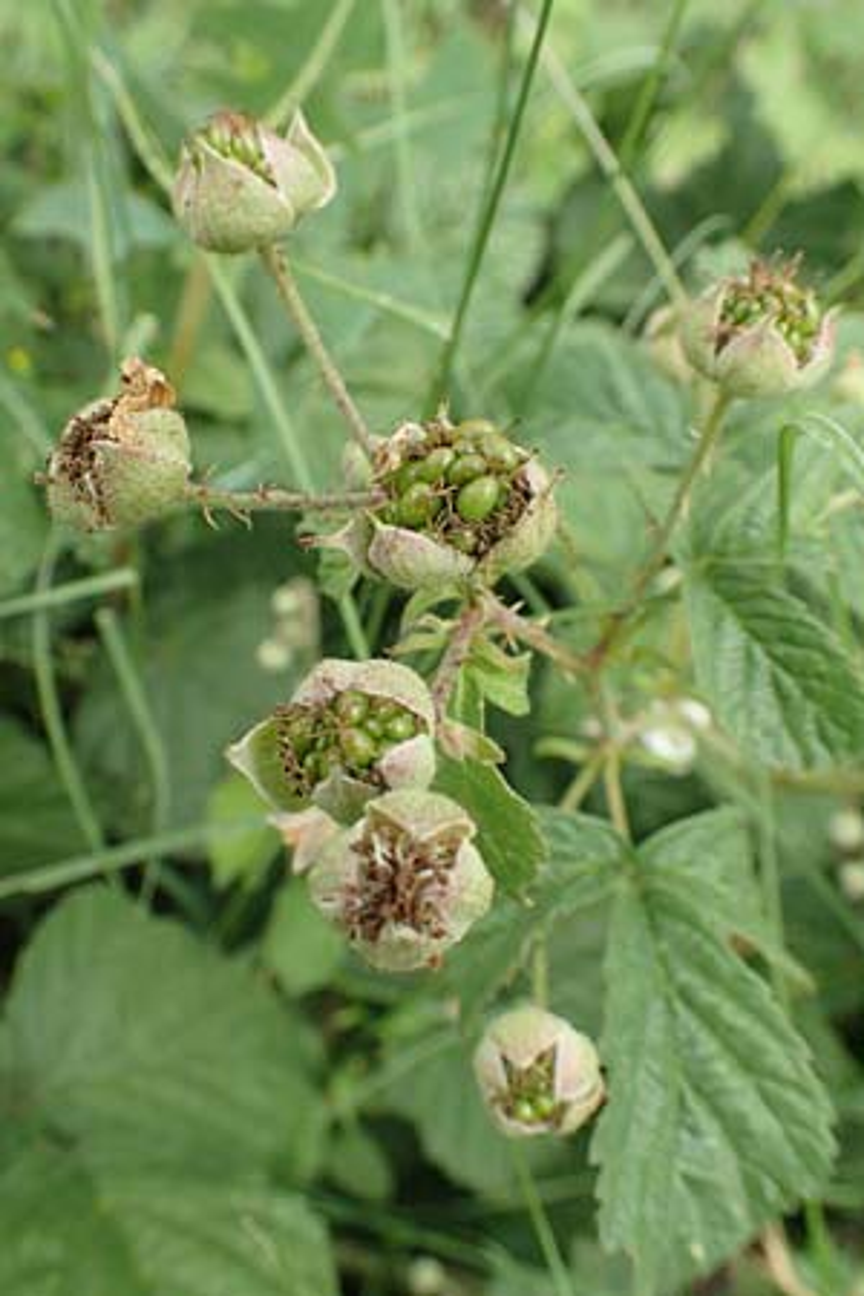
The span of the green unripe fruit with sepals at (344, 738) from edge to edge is 0.013 m.
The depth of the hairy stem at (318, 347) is 0.182 m.
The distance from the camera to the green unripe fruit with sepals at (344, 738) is 0.164 m.
